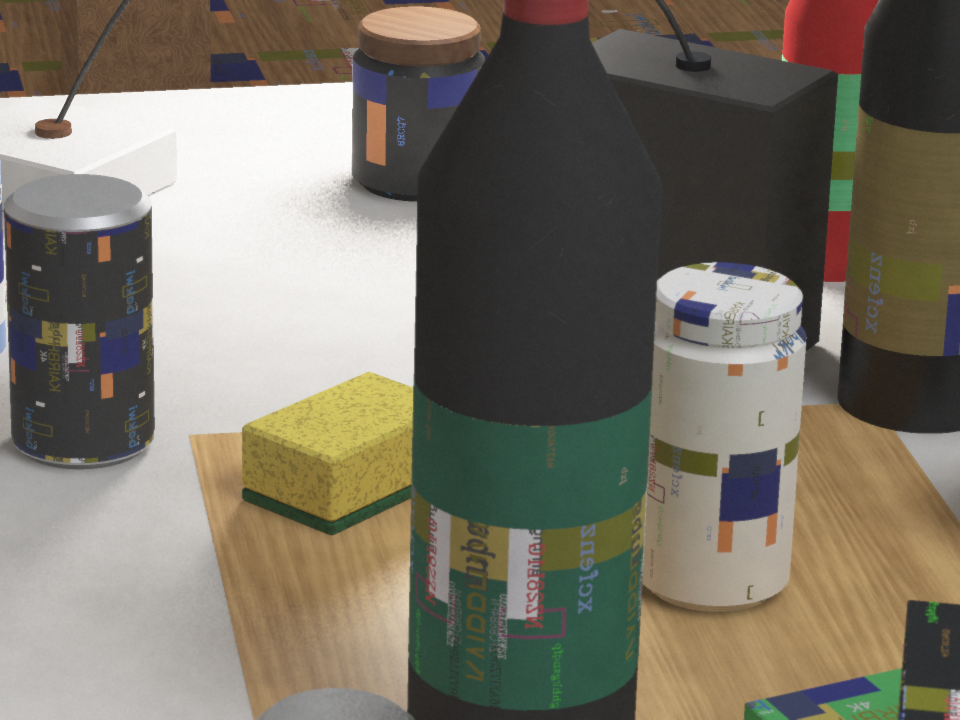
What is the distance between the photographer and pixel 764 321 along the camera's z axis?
4.357ft

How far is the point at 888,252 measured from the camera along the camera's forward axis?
1.529m

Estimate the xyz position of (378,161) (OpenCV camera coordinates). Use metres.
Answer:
(-0.056, -0.110, 1.825)

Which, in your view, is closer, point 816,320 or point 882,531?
point 882,531

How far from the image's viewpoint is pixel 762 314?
132.8cm

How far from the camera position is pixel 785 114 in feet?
5.102

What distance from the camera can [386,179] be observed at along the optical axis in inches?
71.92

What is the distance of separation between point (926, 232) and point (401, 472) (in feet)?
0.887

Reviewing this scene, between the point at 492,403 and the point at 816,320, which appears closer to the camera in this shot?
the point at 492,403

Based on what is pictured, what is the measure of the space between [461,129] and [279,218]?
0.653 m

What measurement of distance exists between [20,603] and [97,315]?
15.4 cm

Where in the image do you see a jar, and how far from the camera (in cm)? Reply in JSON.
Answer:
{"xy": [723, 436], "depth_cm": 134.2}

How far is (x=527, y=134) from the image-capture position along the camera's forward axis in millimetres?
1143

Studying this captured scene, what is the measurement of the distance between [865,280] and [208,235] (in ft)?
1.324

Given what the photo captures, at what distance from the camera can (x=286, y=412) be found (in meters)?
1.467

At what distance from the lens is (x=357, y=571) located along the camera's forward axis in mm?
1406

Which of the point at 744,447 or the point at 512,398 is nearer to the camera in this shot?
the point at 512,398

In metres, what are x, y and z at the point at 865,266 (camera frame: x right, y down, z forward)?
(0.181, -0.044, 1.542)
